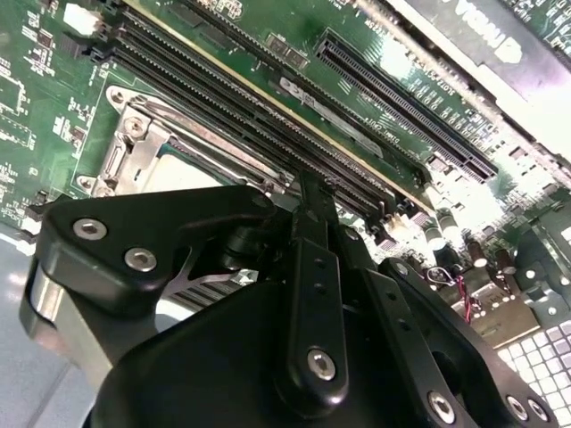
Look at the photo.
**does the camera sit more than 3 cm from pixel (318, 292)**
yes

**Is pixel (321, 23) nearer the camera than pixel (51, 136), or is it the reverse?**
Pixel (321, 23), I think.

**Which one's nearer, pixel (312, 75) or pixel (289, 393)?**
Pixel (289, 393), it seems.

**How much greater is the camera distance to pixel (281, 242) than to pixel (284, 389)? Measure in centimeters.**
It's 5.2 cm deeper.

**Checking: how far is pixel (289, 393) from pixel (281, 242)? Measure in centimeters.**
It's about 5.7 cm.

